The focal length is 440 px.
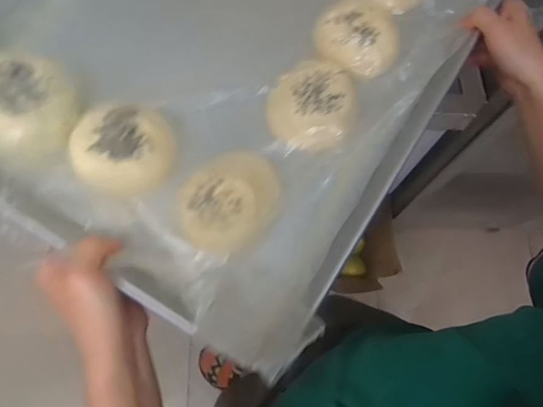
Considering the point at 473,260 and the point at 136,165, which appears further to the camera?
the point at 473,260

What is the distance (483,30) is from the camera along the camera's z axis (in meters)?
0.418

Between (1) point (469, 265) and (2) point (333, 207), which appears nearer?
(2) point (333, 207)

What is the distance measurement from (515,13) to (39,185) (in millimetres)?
478

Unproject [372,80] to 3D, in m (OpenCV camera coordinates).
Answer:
(0.105, -0.128, 0.442)

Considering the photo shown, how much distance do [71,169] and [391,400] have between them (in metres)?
0.327

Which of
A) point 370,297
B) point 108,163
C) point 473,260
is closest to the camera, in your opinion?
point 108,163

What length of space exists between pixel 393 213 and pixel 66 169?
3.313 ft

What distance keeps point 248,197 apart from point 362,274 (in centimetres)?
111.3

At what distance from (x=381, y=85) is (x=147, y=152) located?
24.1cm

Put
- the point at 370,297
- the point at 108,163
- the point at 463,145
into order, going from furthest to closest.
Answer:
the point at 370,297
the point at 463,145
the point at 108,163

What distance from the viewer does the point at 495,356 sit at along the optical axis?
0.246m

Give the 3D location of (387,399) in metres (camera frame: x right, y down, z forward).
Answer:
(0.072, 0.120, 0.270)

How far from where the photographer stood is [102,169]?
0.405m

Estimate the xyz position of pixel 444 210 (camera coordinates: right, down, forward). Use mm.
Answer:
(687, 27, 1680)

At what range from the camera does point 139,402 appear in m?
0.381

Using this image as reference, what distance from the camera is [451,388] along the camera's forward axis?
249 mm

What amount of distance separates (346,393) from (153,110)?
0.294m

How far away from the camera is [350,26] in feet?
1.455

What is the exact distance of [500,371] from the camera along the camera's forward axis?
0.237 meters

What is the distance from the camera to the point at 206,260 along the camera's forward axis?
387 millimetres

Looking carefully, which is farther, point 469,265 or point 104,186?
point 469,265

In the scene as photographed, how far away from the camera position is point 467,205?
161.0 centimetres
